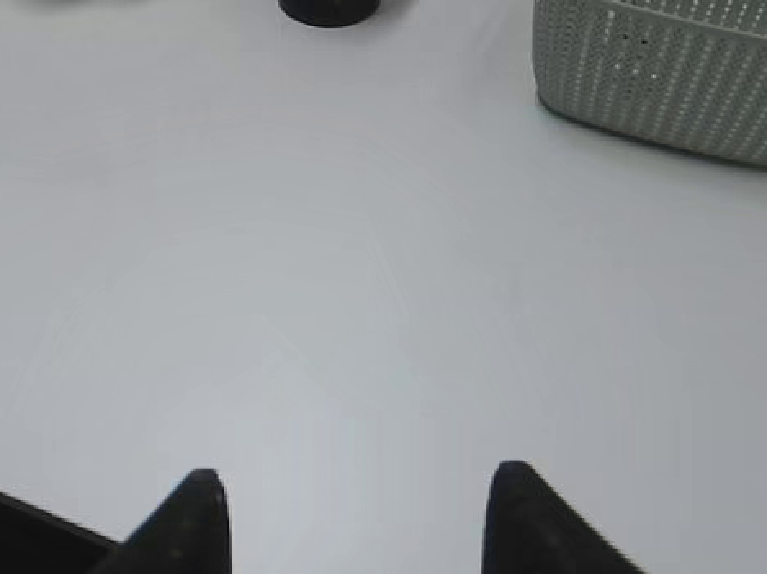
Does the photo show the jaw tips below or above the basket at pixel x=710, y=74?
below

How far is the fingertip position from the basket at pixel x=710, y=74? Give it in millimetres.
about 404 millimetres

